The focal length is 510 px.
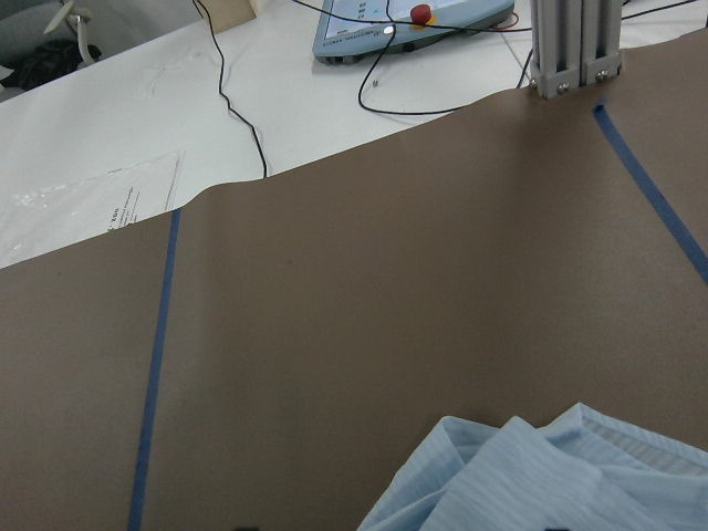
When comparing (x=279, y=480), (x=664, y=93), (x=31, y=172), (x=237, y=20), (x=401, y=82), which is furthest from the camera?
(x=237, y=20)

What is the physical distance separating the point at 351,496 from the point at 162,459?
145 mm

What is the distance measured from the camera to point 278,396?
14.25 inches

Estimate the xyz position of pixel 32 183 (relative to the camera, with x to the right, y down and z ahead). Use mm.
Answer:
(-545, -137, 862)

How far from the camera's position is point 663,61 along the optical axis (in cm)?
43.2

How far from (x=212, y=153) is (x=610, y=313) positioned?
60.1 cm

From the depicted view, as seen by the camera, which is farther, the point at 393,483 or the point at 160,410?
the point at 160,410

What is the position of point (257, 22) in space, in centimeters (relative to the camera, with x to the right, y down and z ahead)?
(-18.5, -45.4, 96.2)

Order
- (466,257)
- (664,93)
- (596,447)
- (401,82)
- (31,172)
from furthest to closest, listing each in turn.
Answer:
(31,172)
(401,82)
(664,93)
(466,257)
(596,447)

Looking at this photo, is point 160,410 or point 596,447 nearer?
point 596,447

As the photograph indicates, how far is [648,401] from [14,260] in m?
0.805

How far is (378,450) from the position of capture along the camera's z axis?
1.040 ft

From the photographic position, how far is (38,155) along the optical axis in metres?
0.918

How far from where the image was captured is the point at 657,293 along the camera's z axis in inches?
12.49

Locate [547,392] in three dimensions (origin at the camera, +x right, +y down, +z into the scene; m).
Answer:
(0.114, 0.077, 0.305)

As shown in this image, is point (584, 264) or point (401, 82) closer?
point (584, 264)

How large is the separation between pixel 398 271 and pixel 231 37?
30.01 inches

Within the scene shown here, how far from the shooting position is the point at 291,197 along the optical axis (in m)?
0.482

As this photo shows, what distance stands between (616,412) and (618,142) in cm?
21.7

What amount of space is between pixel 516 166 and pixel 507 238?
0.241ft

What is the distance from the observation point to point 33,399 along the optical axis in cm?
43.5

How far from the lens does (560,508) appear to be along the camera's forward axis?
0.265 metres

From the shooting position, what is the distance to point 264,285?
1.403 ft
